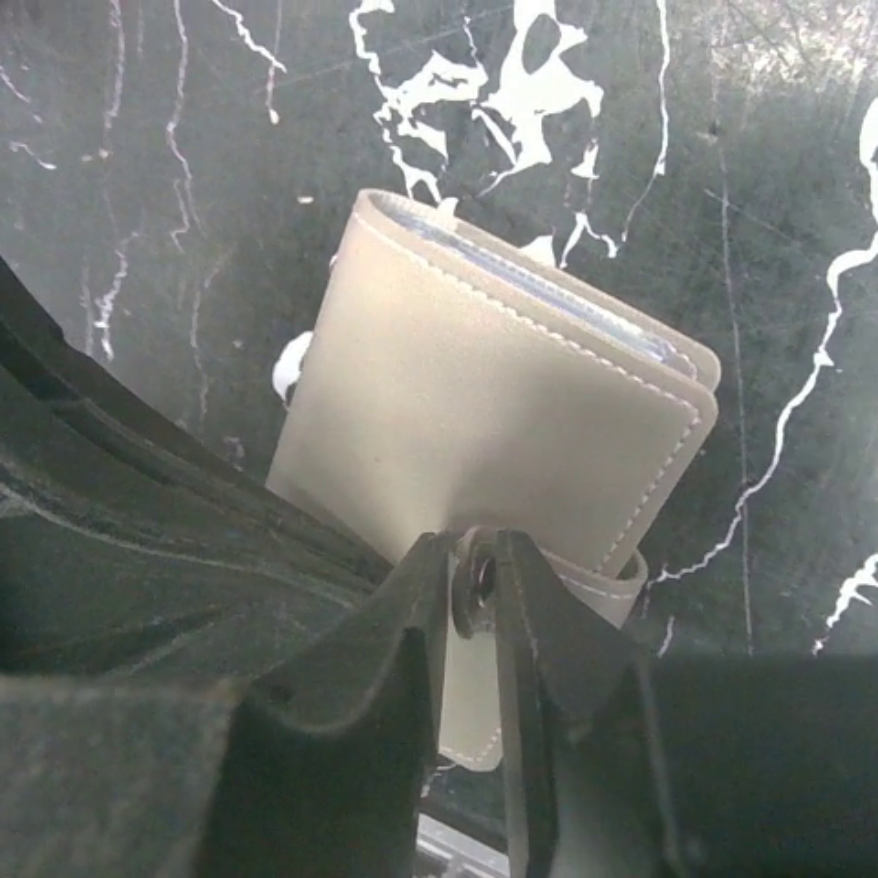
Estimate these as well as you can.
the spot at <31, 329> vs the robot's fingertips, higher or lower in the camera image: higher
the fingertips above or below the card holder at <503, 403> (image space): below
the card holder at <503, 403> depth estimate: 14 cm
